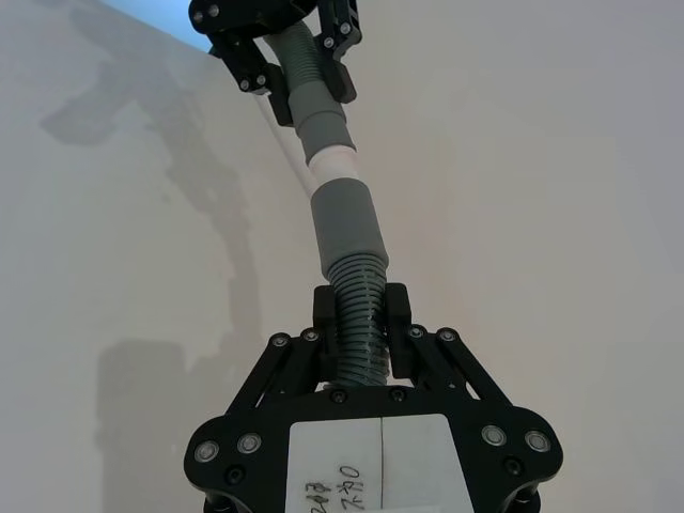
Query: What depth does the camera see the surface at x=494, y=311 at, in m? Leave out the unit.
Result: 0.42
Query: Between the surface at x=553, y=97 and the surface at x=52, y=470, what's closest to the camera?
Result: surface at x=52, y=470
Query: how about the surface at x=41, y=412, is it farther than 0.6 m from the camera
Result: No.
